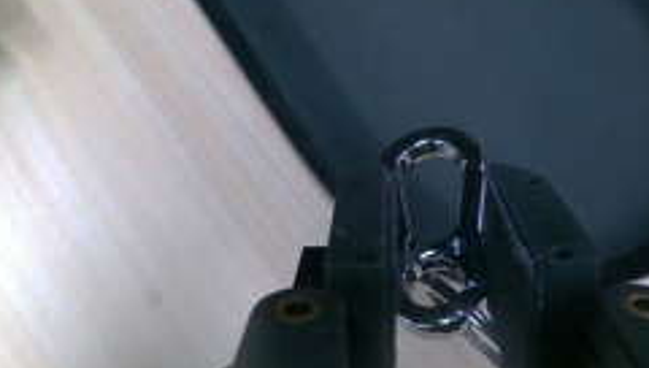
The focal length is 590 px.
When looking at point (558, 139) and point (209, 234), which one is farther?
point (209, 234)

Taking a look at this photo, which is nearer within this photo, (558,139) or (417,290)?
(417,290)

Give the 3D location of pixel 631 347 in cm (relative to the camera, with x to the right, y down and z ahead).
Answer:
(3.3, 1.8, 6.1)

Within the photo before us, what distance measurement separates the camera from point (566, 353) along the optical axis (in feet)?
0.246

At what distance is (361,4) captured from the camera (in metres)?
0.190

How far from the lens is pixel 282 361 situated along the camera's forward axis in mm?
64

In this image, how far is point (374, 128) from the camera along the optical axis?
190 millimetres

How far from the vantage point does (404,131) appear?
188mm

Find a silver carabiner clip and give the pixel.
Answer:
[436, 166]

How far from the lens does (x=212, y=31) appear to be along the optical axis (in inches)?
8.01

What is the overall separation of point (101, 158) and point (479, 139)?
12.8 centimetres

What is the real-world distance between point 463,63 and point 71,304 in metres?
0.155

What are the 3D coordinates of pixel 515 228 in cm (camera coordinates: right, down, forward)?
(2.8, 0.7, 8.4)

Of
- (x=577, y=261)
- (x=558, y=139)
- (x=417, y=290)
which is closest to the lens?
(x=577, y=261)

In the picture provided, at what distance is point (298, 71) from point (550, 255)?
13.5 cm

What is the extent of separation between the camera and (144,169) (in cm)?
20.7

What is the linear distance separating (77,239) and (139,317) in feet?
0.113

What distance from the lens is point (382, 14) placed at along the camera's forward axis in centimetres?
18.9
